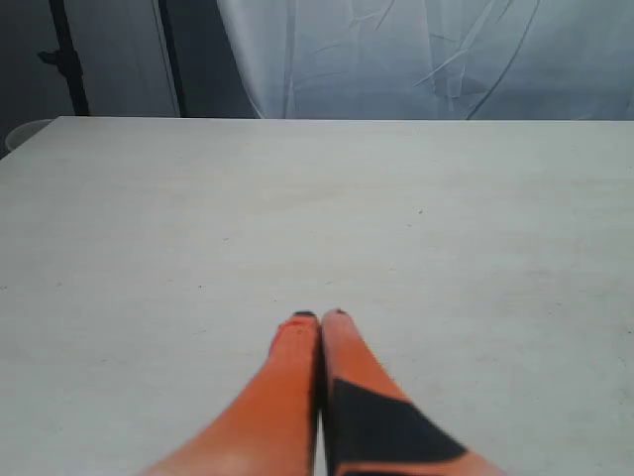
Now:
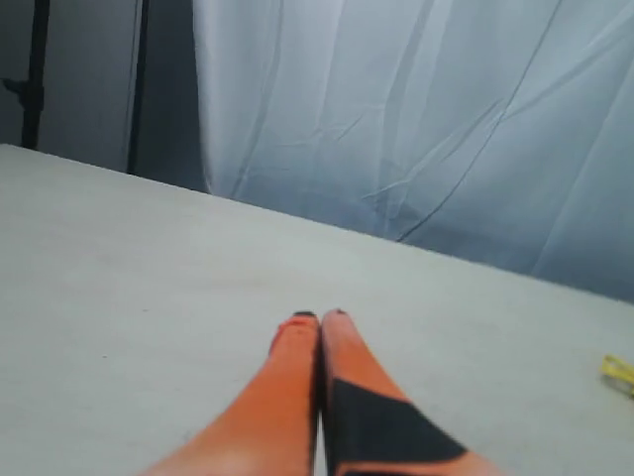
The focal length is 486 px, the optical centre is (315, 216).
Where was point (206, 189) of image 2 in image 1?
[255, 115]
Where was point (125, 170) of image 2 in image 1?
[178, 117]
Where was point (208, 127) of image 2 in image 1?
[241, 49]
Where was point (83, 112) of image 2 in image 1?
[124, 69]
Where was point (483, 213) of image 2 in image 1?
[557, 66]
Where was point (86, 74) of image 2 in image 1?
[115, 30]
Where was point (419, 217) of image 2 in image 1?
[485, 89]
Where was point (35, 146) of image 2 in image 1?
[87, 109]
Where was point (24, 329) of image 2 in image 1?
[118, 279]
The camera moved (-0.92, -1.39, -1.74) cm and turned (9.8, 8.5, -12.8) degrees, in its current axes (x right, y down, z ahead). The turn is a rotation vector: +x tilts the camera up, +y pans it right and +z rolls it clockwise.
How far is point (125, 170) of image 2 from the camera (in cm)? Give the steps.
Match in image 1: (178, 117)
Lens distortion: small
With the camera's turn undone = (178, 117) rotated by (-9.8, -8.5, 12.8) degrees = (119, 162)
Parallax in y = 162 - 170 = -8 px, too small to triangulate
Depth by eye ≈ 105.6 cm
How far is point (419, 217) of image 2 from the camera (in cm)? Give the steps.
Match in image 1: (485, 89)
Lens distortion: small
With the camera's turn undone = (485, 89) rotated by (-9.8, -8.5, 12.8) degrees = (418, 208)
Parallax in y = 208 - 217 = -9 px, too small to triangulate
Depth by eye ≈ 79.5 cm
